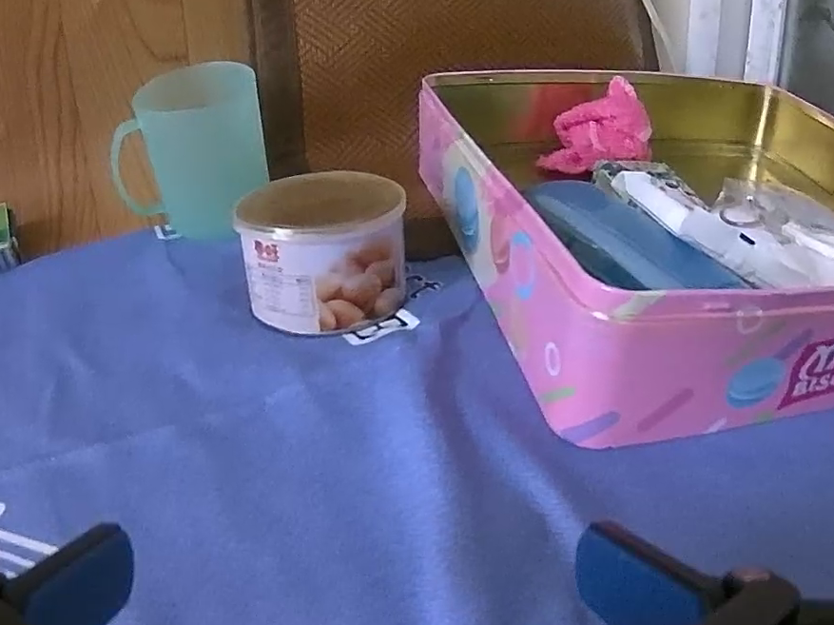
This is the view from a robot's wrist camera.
Looking at the small can near 322,236, how wide is it? (Unit: inches)
3.0 inches
Is it the pink-gold box or the pink fluffy wad that's farther from the camera?
the pink fluffy wad
Which object lies further away from the lens, the small can near 322,236 or the blue cloth?
the small can
